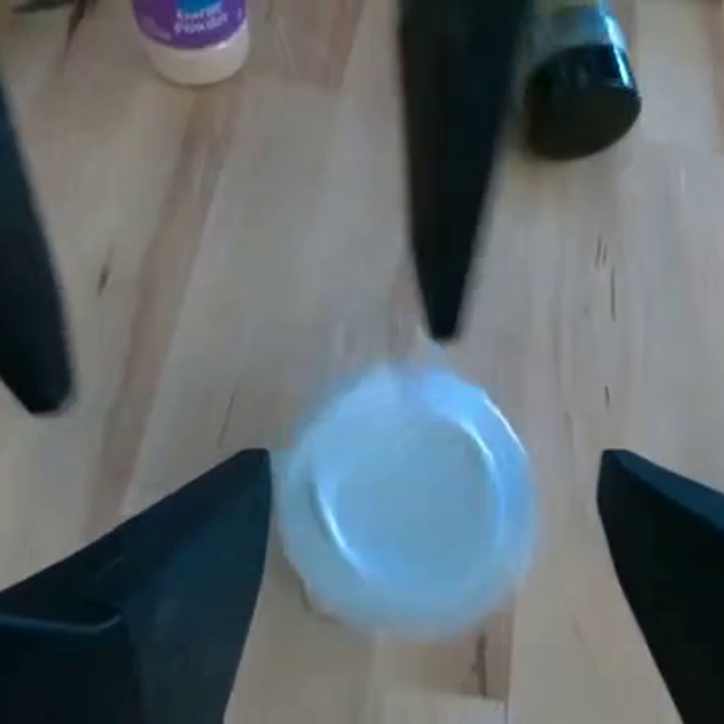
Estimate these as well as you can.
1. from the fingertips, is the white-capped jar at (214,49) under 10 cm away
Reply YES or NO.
NO
